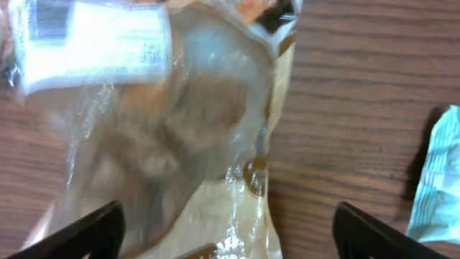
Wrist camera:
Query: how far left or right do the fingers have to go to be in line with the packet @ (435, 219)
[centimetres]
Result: Right by 12.7 cm
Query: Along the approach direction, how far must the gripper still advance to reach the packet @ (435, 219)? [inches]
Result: Approx. 1.4 in
